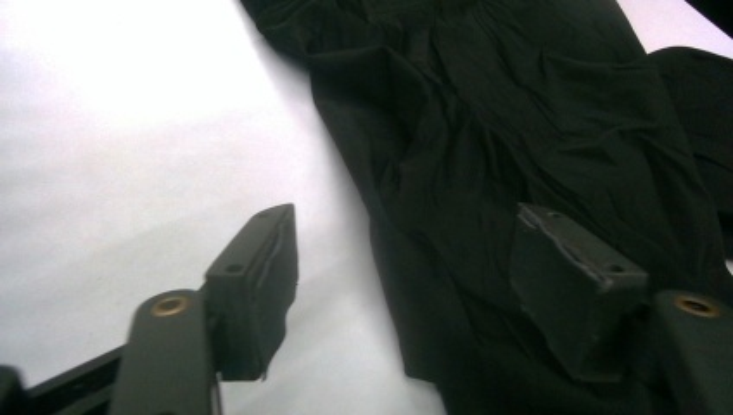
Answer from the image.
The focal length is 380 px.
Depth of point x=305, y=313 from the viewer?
Around 5.2 inches.
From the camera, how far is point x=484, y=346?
Around 4.6 inches.
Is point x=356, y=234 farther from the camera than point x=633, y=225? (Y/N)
N.
